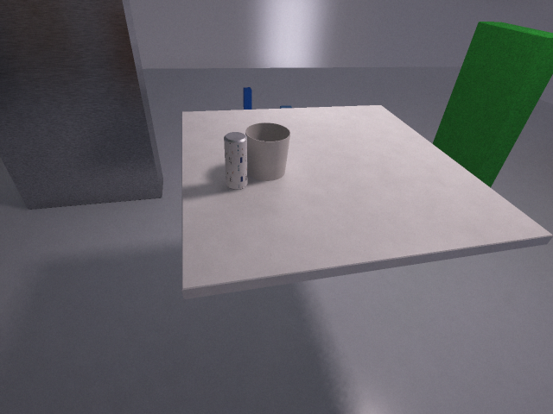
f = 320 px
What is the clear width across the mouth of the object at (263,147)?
11.0 cm

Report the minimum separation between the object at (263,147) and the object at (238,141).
2.2 cm

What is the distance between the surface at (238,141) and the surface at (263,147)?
7.9 cm

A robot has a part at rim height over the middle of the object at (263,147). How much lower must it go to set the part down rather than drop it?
10.6 cm

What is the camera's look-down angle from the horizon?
37°

